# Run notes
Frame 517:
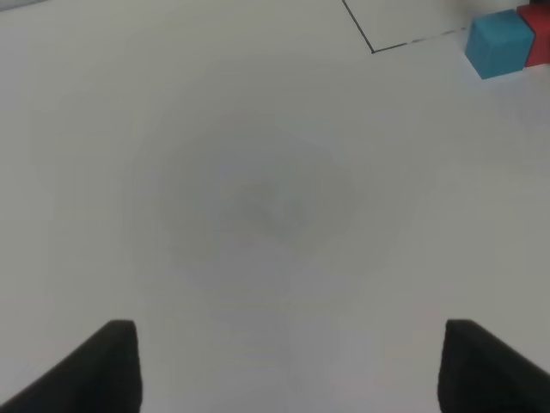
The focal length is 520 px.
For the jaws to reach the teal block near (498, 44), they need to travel 17.4 cm right, 3.2 cm up and 33.8 cm forward.
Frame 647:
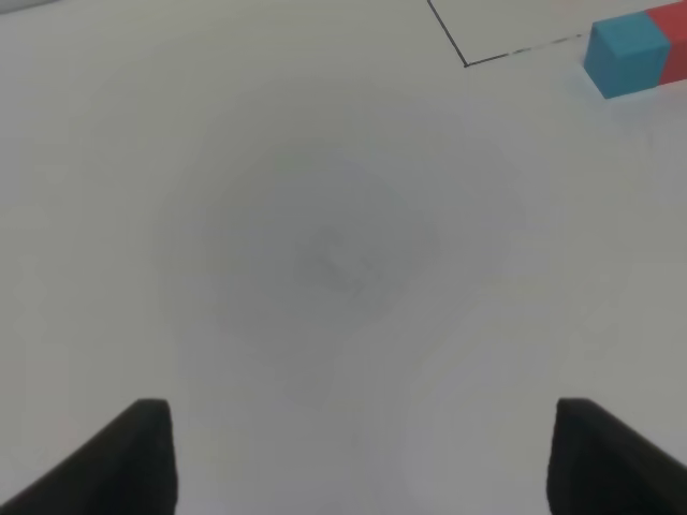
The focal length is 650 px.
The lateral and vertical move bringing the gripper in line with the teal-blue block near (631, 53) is 17.9 cm right and 3.4 cm up.
